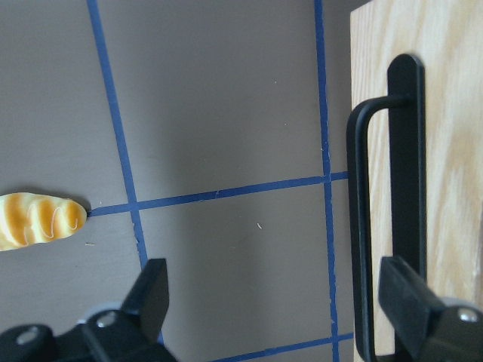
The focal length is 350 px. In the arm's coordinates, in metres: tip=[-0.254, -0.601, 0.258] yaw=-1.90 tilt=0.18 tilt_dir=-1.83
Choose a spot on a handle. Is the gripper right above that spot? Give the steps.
Handle: at (404, 98)
Where the gripper would land: (223, 170)
Gap right in the picture: about 0.090 m
Gap up in the picture: about 0.074 m
Picture right, in the arm's axes = (cos(yaw), sin(yaw)) = (cos(-1.90), sin(-1.90)) = (-0.323, -0.946)
Picture up, in the arm's axes = (-sin(yaw), cos(yaw)) = (0.946, -0.323)
Move = gap right * picture right + gap up * picture up = 0.090 * (-0.323, -0.946) + 0.074 * (0.946, -0.323) = (0.041, -0.109) m
Target = tip + move = (-0.254, -0.601) + (0.041, -0.109) = (-0.213, -0.710) m
Length of the move = sqrt(0.041^2 + (-0.109)^2) = 0.116 m
Lined up (within 0.02 m)? 0.116 >= 0.02, so no
